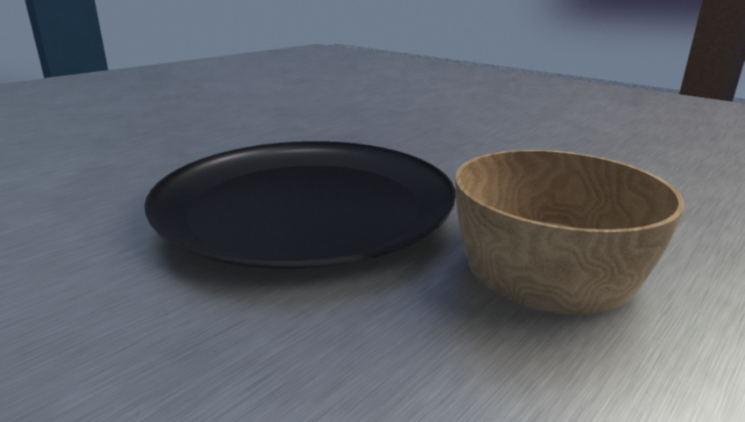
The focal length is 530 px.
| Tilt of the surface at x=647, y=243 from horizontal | 84° |
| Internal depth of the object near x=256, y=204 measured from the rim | 0.7 in |
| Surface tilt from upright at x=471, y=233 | 11° |
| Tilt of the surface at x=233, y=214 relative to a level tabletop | 0° |
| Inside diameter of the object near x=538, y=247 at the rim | 5.1 in |
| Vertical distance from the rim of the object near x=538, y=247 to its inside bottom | 2.1 in |
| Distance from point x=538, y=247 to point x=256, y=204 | 9.7 in |
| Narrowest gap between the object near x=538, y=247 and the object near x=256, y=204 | 0.6 in |
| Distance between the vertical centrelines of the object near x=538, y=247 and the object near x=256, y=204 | 7.9 in |
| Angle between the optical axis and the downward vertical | 65° |
